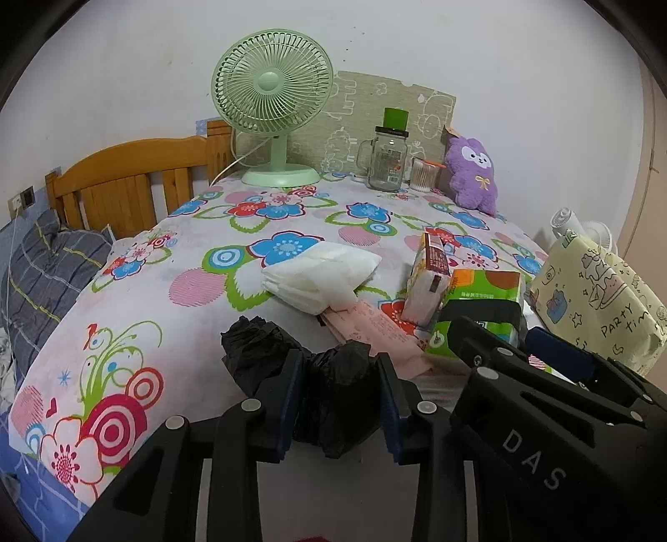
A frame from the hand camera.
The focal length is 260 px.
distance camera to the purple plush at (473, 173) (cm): 49.7
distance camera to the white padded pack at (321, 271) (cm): 19.1
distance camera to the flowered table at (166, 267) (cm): 22.5
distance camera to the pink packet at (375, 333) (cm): 16.5
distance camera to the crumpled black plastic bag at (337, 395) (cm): 10.2
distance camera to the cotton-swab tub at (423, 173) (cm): 54.7
